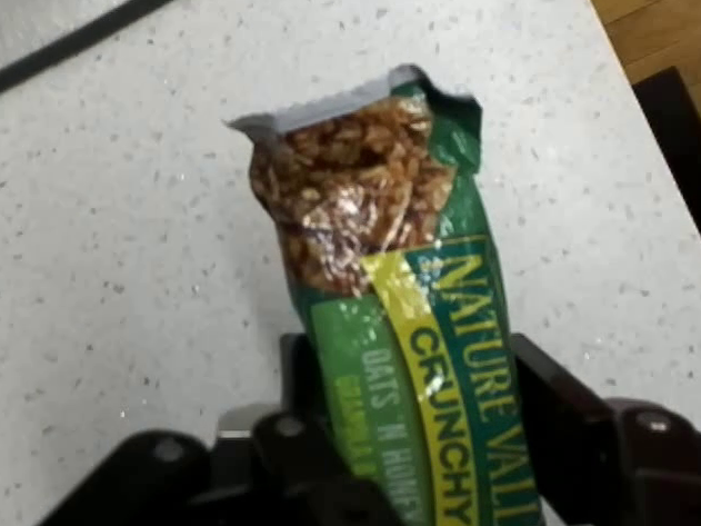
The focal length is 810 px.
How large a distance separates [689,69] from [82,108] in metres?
0.992

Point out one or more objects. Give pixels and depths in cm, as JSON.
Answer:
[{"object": "bar", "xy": [404, 323], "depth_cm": 14.6}]

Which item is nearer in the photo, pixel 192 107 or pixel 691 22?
pixel 192 107

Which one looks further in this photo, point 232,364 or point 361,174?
point 232,364

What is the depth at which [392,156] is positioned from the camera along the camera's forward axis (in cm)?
14.9

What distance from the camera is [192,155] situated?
0.253m

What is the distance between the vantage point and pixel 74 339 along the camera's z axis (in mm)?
254

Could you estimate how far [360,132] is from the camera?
0.150 metres

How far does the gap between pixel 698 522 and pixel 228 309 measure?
17.6 centimetres

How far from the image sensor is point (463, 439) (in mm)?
145

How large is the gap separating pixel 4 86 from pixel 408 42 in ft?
0.422

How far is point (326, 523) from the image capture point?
0.093 metres

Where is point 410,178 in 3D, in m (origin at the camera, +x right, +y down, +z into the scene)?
(0.010, -0.015, 0.149)

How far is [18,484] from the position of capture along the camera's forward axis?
254 millimetres

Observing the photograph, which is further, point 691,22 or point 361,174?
point 691,22

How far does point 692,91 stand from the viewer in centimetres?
108.5

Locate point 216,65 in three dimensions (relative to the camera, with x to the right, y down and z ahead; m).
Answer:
(-0.042, -0.062, 0.253)
